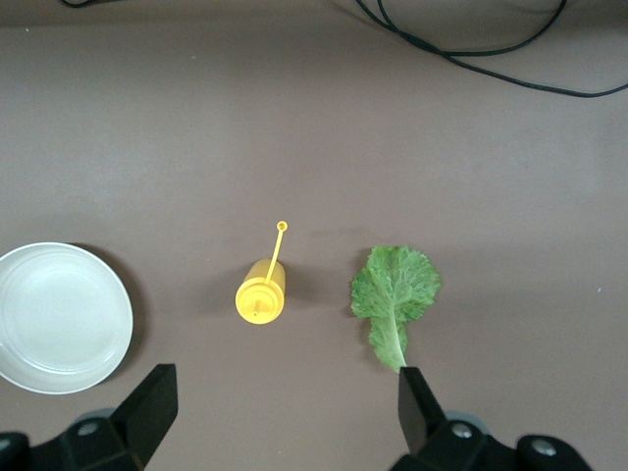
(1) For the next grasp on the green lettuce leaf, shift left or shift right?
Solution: right
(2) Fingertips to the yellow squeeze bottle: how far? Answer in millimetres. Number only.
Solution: 203
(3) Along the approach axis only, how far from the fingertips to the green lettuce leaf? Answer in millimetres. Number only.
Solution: 338
